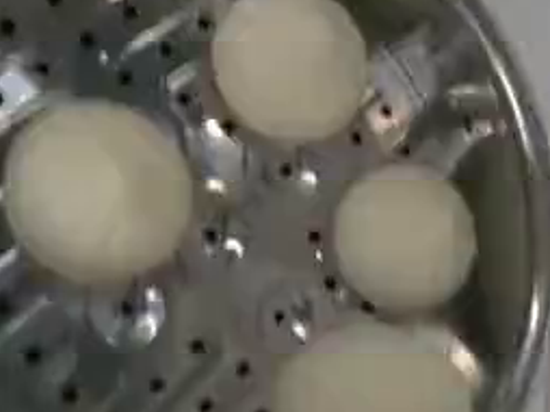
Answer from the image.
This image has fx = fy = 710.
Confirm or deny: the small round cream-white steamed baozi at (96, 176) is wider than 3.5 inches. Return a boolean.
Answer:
false
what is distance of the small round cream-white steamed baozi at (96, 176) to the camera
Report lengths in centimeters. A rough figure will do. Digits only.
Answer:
27
